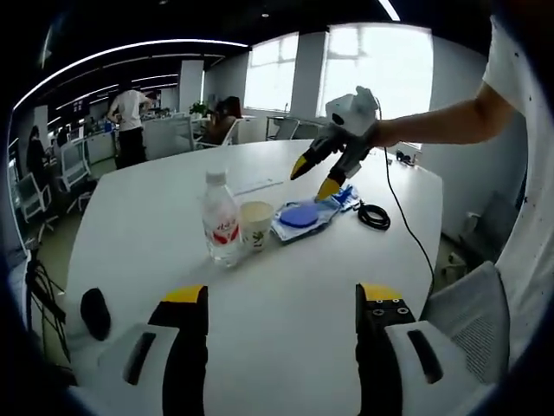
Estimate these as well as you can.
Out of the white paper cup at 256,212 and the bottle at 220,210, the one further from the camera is the white paper cup.
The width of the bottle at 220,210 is 57 mm.
